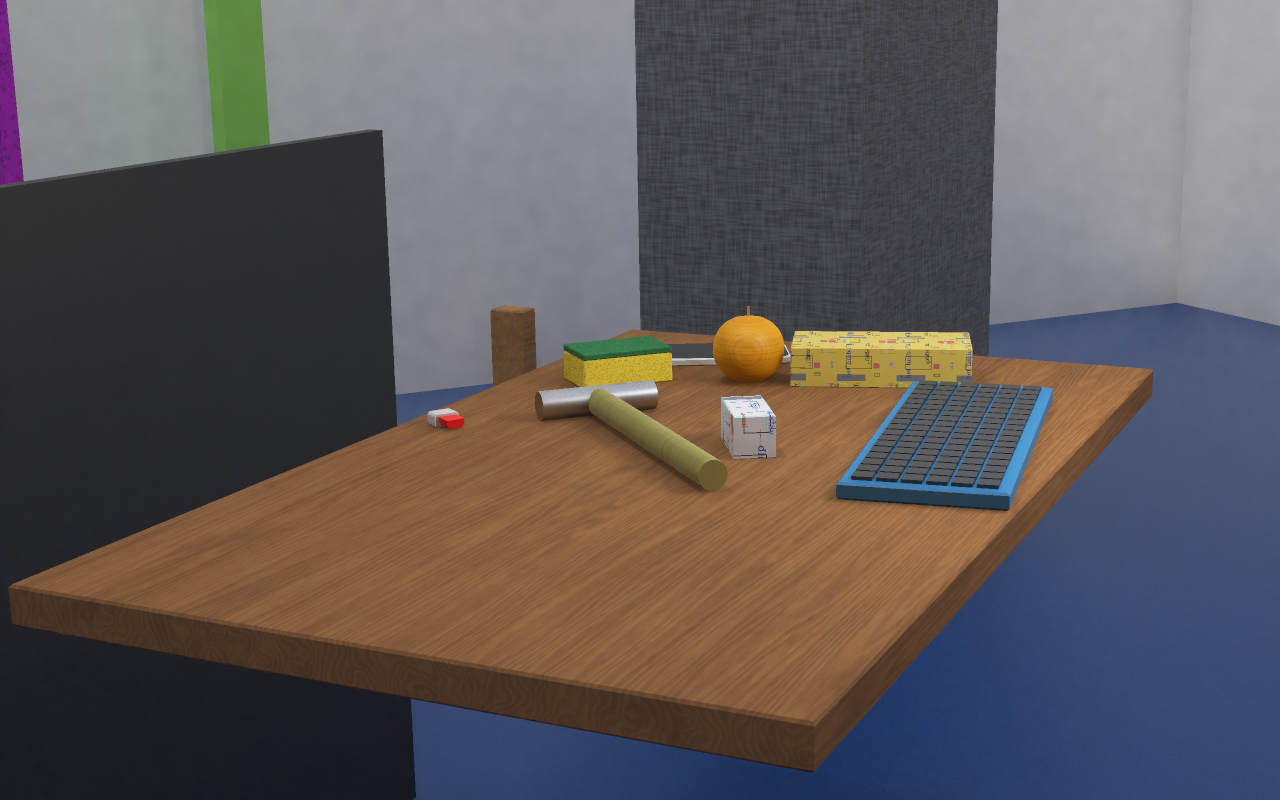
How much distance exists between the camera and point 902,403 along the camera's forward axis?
64.01 inches

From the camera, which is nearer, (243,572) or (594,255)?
(243,572)

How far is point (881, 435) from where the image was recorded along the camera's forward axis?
4.938 ft

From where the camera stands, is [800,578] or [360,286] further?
[360,286]

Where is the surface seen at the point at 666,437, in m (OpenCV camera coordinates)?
(0.022, 0.031, 1.483)

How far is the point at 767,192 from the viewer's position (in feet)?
10.578

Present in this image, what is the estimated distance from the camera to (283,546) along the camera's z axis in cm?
129.8

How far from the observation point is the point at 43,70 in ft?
13.420

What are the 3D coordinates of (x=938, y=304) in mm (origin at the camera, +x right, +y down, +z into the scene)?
(594, -190, 3623)

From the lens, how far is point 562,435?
5.225 ft

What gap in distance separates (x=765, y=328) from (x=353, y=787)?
0.856m

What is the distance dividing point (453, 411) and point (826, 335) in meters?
0.398

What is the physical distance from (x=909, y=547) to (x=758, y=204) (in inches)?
79.45

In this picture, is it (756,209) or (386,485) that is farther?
(756,209)

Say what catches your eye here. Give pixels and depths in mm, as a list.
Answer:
- sponge (617, 361): 1765 mm

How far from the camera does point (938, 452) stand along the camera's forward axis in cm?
145.1

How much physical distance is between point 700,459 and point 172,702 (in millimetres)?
771

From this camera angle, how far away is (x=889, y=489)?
1371mm
